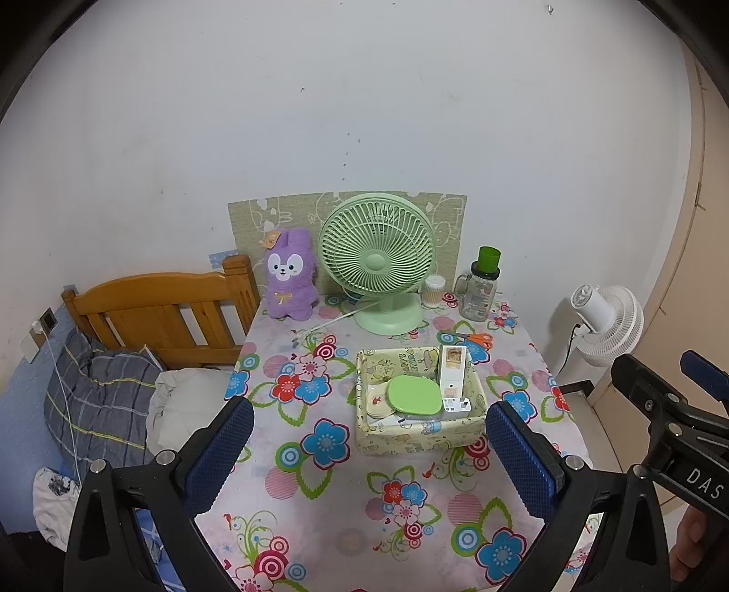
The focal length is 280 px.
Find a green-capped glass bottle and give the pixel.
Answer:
(482, 285)

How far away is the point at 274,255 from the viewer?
0.631m

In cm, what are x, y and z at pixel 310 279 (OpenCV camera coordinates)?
(-13.8, -9.5, 66.6)

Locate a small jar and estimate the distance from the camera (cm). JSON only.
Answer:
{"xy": [433, 292], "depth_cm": 69.7}

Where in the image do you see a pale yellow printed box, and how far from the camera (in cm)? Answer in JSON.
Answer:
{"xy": [419, 438], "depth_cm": 37.7}

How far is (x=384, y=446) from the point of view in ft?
1.278

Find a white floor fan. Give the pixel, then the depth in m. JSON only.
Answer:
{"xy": [606, 324], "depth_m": 0.649}

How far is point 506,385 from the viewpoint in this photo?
518 mm

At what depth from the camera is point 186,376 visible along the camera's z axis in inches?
24.12

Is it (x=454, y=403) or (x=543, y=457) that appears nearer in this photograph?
(x=543, y=457)

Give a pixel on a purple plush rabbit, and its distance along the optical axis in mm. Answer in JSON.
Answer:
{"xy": [290, 273], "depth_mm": 631}

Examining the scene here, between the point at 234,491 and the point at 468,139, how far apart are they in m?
0.847

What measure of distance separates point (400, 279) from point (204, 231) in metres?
0.533

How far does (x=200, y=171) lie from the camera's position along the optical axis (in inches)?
20.63

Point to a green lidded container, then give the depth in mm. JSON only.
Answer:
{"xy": [415, 395], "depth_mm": 438}

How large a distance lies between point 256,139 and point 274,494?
0.701m

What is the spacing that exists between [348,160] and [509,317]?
56.8 centimetres

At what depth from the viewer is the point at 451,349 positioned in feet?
1.499

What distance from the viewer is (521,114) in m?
0.467

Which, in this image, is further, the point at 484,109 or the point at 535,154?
the point at 535,154

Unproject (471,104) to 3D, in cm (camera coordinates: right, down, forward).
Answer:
(23.6, -48.6, 46.7)

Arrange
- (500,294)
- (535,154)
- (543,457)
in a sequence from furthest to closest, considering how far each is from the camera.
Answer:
(500,294), (535,154), (543,457)

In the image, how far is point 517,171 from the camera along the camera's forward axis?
56.8 cm
